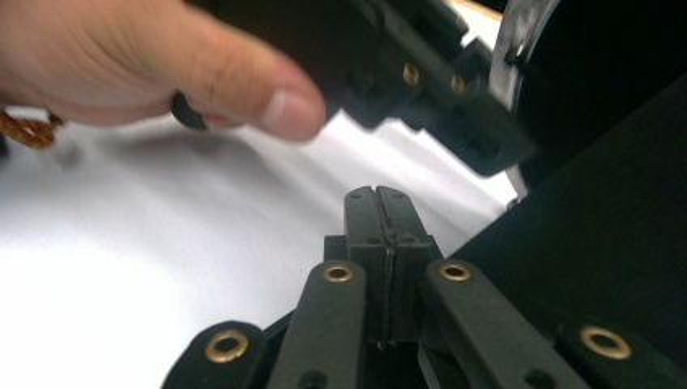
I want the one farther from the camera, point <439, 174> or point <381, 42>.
Point <439, 174>.
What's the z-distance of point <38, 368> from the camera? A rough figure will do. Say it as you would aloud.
Eleven centimetres.
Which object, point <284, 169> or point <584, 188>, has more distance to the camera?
Point <284, 169>.
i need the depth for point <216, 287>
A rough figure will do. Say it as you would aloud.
Thirteen centimetres.
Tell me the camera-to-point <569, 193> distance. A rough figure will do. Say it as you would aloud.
Ten centimetres.
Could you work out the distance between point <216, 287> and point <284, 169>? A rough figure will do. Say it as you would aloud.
Seven centimetres.
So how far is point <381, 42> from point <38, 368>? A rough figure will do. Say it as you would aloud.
Fourteen centimetres.
